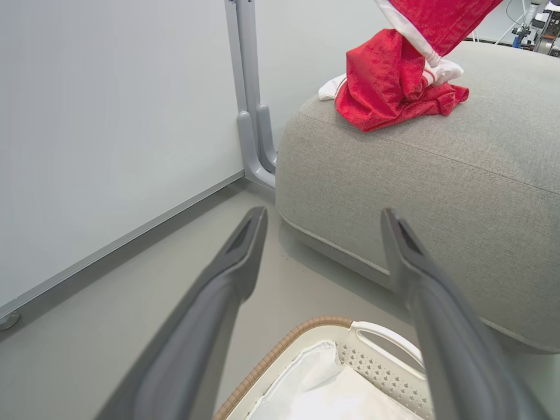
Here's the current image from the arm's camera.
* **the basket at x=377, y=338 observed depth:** 33 cm
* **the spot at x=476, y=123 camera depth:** 35 cm
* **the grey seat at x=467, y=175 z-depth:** 32 cm
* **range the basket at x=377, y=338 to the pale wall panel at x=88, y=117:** 50 cm
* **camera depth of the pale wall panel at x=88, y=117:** 45 cm
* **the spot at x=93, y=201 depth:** 50 cm
